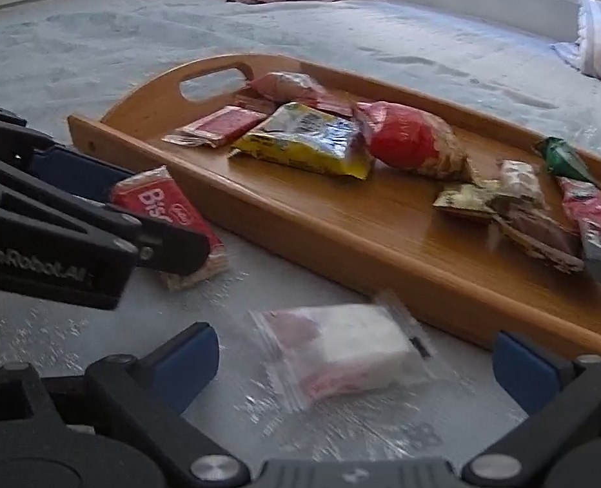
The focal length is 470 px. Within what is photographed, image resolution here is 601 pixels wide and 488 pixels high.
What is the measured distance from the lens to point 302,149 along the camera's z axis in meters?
0.284

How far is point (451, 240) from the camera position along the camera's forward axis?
0.804ft

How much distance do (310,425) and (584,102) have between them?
0.711 m

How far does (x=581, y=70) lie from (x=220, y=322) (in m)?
1.036

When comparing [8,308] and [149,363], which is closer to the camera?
[149,363]

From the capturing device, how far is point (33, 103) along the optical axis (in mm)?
361

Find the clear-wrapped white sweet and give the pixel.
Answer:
(344,349)

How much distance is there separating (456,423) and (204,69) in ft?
1.045

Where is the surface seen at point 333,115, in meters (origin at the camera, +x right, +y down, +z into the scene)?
(0.023, -0.093, 0.341)

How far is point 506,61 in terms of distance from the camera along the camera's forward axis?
2.620ft

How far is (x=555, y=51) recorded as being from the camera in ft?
3.627

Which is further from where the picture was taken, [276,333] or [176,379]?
[276,333]

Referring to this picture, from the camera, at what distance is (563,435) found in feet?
0.199

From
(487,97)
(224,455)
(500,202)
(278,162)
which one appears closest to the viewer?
(224,455)

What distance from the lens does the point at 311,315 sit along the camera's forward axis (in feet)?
0.579

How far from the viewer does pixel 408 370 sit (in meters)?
0.172

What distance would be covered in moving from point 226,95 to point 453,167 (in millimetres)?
192

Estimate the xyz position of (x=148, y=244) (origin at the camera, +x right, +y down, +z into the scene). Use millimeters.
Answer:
(-53, 1, 161)
